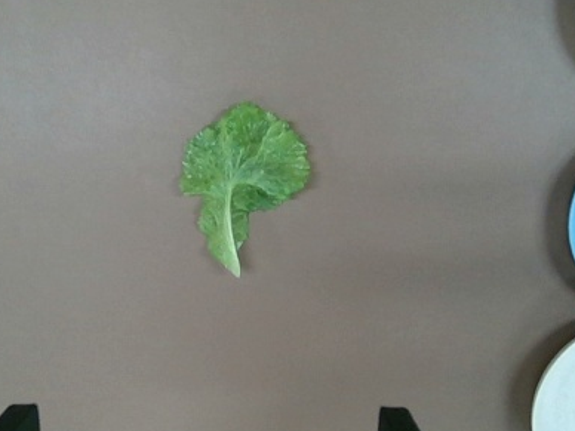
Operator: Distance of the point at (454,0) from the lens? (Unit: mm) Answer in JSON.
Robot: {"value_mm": 579}
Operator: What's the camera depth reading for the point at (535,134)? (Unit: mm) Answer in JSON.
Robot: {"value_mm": 604}
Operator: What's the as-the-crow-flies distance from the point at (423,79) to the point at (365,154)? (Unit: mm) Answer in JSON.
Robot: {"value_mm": 94}
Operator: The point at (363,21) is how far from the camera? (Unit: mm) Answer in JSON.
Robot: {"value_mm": 578}
